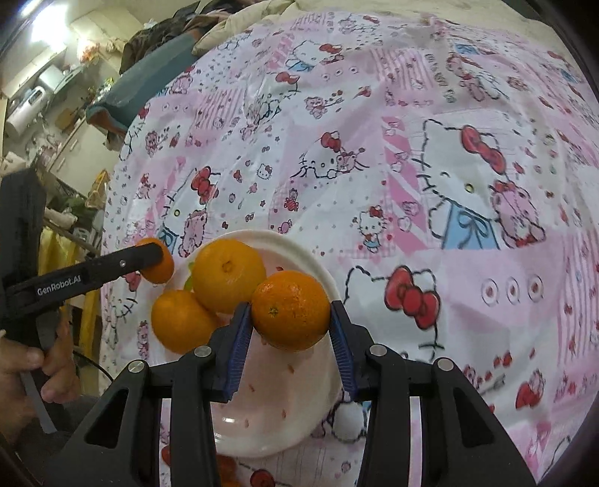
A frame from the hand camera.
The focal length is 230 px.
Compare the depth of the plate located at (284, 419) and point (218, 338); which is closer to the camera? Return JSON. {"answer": "point (218, 338)"}
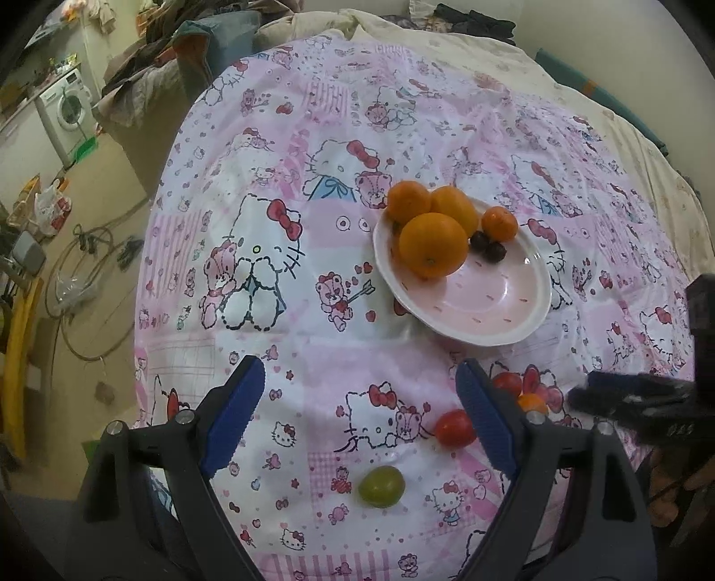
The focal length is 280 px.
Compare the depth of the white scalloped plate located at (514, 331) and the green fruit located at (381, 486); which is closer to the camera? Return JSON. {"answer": "green fruit"}
